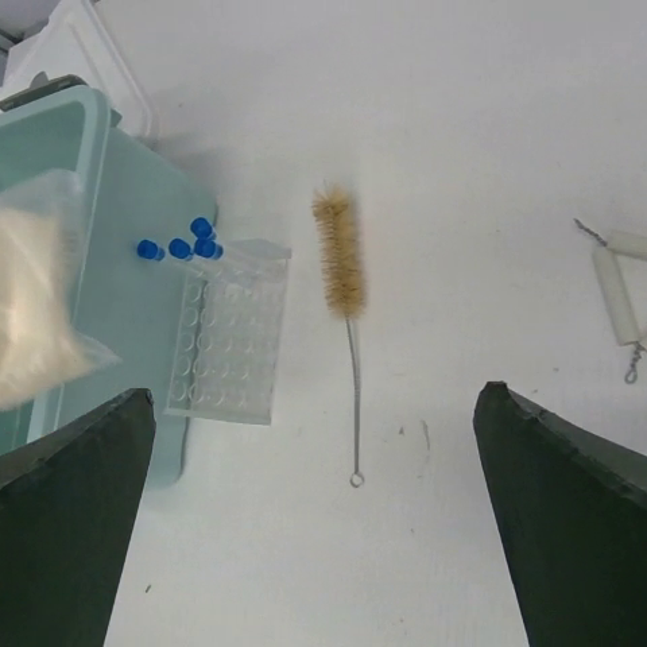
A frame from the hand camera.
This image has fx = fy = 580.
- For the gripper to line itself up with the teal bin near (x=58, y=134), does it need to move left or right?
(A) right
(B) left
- B
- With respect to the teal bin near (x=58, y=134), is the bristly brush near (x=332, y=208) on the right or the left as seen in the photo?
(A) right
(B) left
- A
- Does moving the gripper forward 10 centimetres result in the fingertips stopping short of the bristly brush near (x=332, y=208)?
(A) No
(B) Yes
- B
